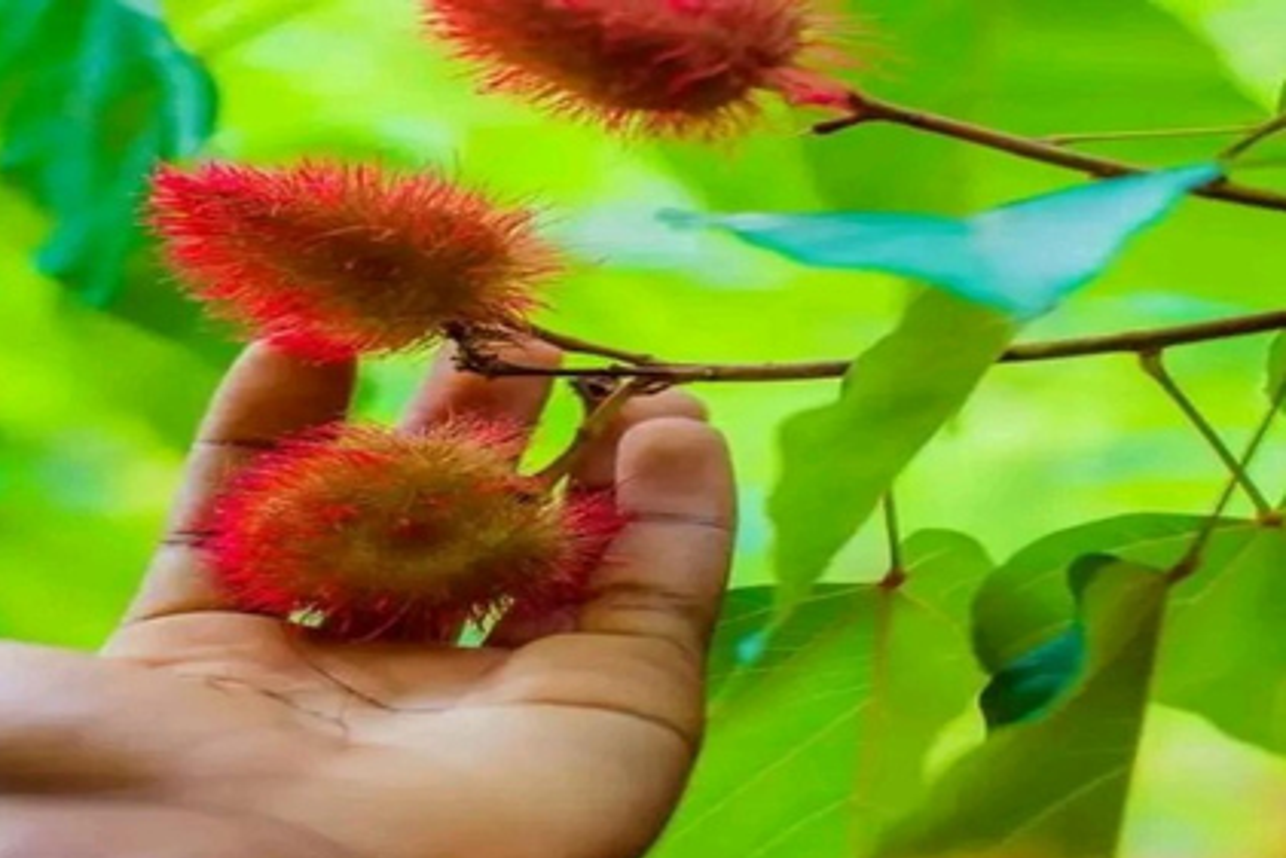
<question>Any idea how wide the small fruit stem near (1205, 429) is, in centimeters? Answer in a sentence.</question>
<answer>Side to side, the width of the small fruit stem near (1205, 429) is about 0.2 cm.</answer>
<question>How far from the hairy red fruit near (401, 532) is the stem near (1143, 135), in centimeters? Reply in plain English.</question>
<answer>Straight-line distance, the stem near (1143, 135) to the hairy red fruit near (401, 532): 13.1 cm.</answer>
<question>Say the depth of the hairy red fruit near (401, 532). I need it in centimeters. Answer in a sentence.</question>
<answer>Relative to the camera, the hairy red fruit near (401, 532) sits at a depth of 48.5 cm.</answer>
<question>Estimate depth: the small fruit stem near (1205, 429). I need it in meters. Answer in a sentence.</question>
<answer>The distance between the lens and the small fruit stem near (1205, 429) is 0.516 m.</answer>
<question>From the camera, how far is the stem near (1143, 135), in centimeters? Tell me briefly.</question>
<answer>The stem near (1143, 135) is at a depth of 51.9 cm.</answer>
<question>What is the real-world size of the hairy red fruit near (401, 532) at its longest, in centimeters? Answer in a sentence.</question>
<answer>Lengthwise, the hairy red fruit near (401, 532) comes in at around 5.8 cm.</answer>
